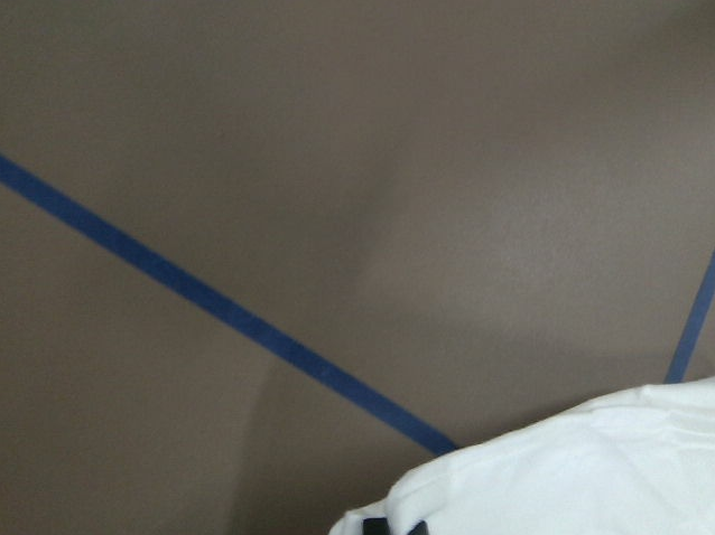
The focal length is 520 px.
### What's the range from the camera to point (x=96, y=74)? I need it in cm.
23.2 centimeters

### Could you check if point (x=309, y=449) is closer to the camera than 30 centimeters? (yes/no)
Yes

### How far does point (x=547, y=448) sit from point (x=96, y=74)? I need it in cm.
26.6 centimeters

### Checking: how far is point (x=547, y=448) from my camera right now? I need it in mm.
241 millimeters

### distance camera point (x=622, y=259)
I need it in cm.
27.9 centimeters

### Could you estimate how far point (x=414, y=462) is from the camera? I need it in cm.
23.5 centimeters

